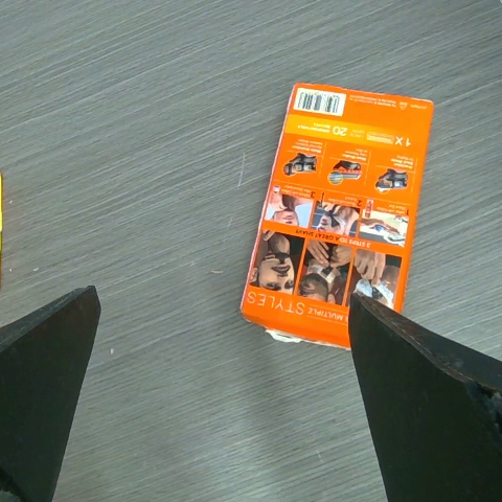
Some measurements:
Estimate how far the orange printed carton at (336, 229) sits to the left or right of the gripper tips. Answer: right: 7.5cm
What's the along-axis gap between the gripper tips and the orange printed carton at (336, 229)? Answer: about 12.4cm
